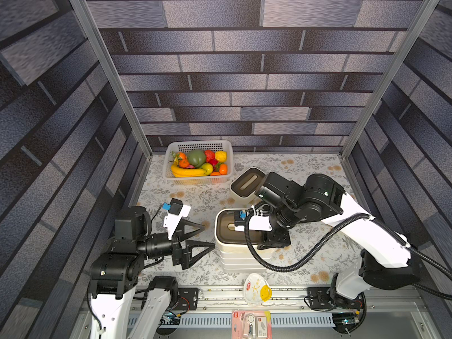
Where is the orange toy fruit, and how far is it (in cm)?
(223, 168), 108.9 cm
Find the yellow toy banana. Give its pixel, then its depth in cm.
(178, 171), 101.4 cm
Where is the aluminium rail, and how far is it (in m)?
(219, 303), 0.752 m
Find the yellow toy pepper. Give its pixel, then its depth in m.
(220, 156), 1.137 m
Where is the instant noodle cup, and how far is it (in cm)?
(257, 290), 69.3 cm
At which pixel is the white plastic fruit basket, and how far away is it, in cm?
(225, 145), 115.4 cm
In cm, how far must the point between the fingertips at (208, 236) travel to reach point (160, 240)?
12.6
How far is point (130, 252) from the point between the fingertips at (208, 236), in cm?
19.1
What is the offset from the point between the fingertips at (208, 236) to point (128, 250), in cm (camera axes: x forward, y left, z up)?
-11.6, 15.7, 0.6
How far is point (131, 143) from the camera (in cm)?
108.4
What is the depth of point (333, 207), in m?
0.374
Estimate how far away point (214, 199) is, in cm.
103.4
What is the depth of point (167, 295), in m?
0.629
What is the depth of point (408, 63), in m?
0.809
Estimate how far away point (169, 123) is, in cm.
111.4
